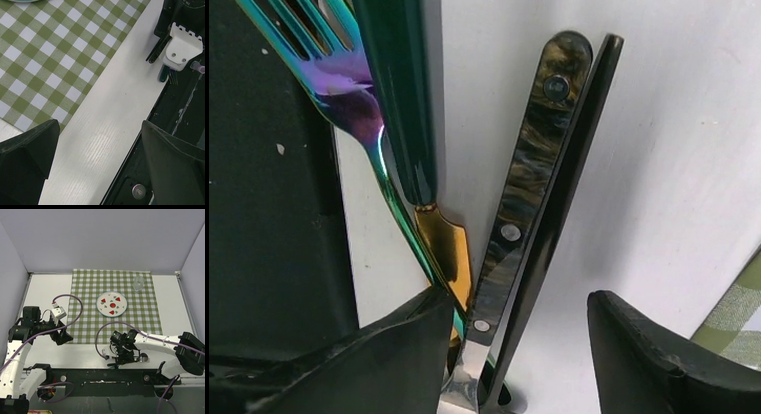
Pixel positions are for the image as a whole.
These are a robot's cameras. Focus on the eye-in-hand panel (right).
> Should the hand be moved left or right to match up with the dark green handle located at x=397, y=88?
Left
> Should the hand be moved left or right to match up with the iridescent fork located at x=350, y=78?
Left
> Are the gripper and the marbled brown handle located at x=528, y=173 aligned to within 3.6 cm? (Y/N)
N
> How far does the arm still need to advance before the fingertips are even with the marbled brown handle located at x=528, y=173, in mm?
Roughly 7 mm
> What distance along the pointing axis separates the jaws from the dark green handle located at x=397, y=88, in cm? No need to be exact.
Roughly 1 cm
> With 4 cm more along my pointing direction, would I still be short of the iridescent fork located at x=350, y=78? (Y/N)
N
